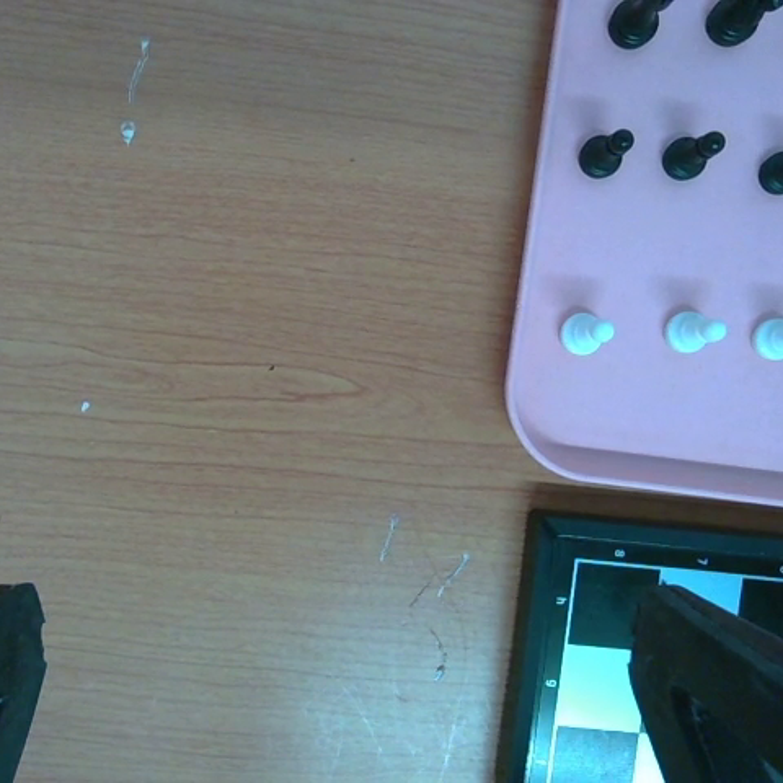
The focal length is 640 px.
Question: from the fingertips, is the pink tray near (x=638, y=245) under 39 cm away
(yes/no)
Answer: yes

Question: What distance separates the white pawn near (x=584, y=333) from the camera in centimetres? Round it. Tell me briefly.
Answer: Its depth is about 24 cm.

Question: Break down the path from the hand to the board near (x=573, y=726) into its three gripper-frame parts. Use centimetres. Round it. Tell me briefly.
Answer: Approximately 9 cm right, 14 cm down and 9 cm forward.

Question: L/R offset to the white pawn near (x=584, y=333) from the tips in centimetres? Round it. Reply in plain English.
Answer: 9 cm right to line up with the white pawn near (x=584, y=333).

